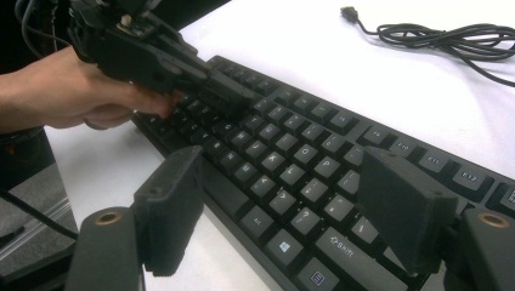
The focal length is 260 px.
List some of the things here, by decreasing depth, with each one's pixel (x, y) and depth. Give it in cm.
coiled black USB cable: [487, 43], 23.6 cm
black computer keyboard: [283, 177], 17.7 cm

